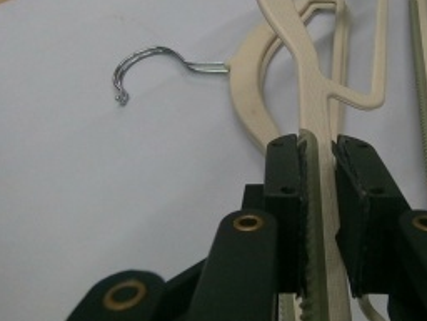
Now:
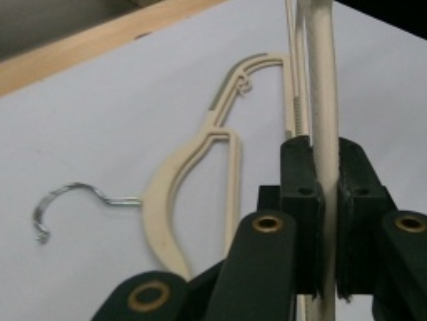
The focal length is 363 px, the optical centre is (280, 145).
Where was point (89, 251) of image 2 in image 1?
[170, 115]
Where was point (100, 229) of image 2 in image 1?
[183, 95]
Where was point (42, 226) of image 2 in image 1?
[122, 89]
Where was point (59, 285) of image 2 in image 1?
[137, 146]
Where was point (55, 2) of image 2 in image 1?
out of view
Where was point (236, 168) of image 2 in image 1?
[343, 37]
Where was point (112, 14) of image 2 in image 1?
out of view
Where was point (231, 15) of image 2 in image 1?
out of view
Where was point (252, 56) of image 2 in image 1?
out of view
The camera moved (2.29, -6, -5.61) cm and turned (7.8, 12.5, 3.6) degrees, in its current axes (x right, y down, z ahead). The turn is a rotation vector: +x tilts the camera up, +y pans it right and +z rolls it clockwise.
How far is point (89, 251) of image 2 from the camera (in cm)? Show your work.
Same point in image 1: (170, 115)
Lens distortion: small
Without the rotation = (170, 115) rotated by (-7.8, -12.5, -3.6) degrees = (76, 174)
Shift in y = 174 - 251 = -77 px
Pixels from centre = 174 - 145 = 29 px
Depth = (focal length * move down - pixels from centre * move ahead) / shift = (363 * (-6) - 29 * (-5.61)) / (-77) = (-2178 - (-162.69)) / (-77) = -2015.31 / (-77) = 26.2 cm
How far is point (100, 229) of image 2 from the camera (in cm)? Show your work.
Same point in image 1: (183, 95)
Lens distortion: small
Without the rotation = (183, 95) rotated by (-7.8, -12.5, -3.6) degrees = (91, 152)
Shift in y = 152 - 229 = -77 px
Pixels from centre = 152 - 145 = 7 px
Depth = (focal length * move down - pixels from centre * move ahead) / shift = (363 * (-6) - 7 * (-5.61)) / (-77) = (-2178 - (-39.27)) / (-77) = -2138.73 / (-77) = 27.8 cm
